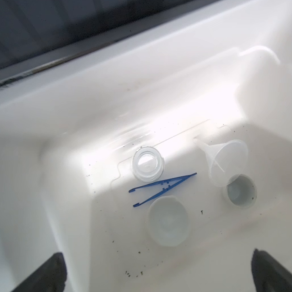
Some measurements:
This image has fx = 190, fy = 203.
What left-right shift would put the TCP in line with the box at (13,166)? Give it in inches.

Left 4.7 inches

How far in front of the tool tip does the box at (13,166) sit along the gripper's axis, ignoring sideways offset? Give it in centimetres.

7.7 centimetres

